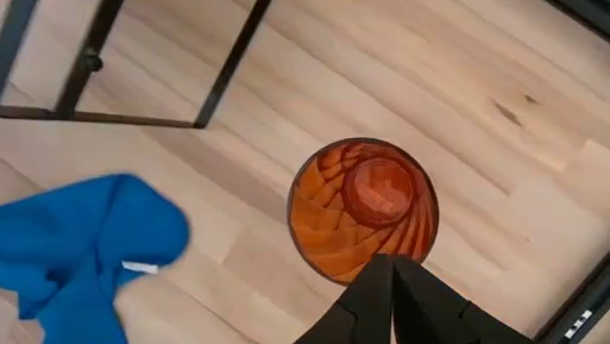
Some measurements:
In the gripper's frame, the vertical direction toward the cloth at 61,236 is down.
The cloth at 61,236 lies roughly 0.397 m from the fingertips.
